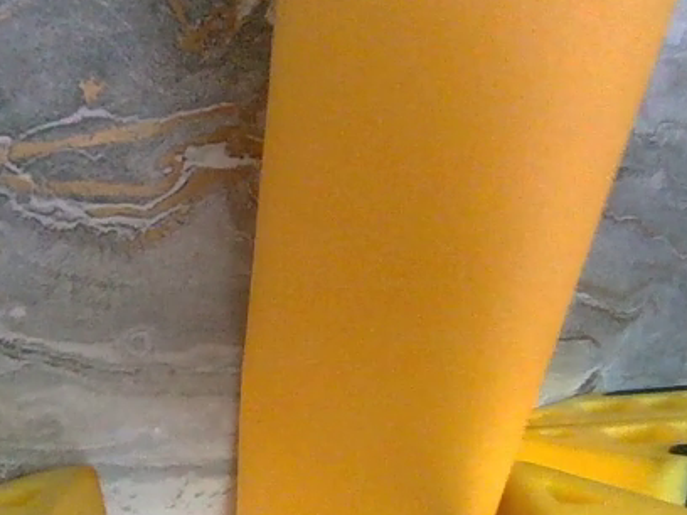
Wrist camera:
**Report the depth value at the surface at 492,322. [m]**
0.070 metres

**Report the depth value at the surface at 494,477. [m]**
0.080 metres

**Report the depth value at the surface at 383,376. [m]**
0.075 metres

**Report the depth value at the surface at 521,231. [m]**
0.065 metres

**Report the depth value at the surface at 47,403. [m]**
0.083 metres

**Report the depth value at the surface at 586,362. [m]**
0.165 metres

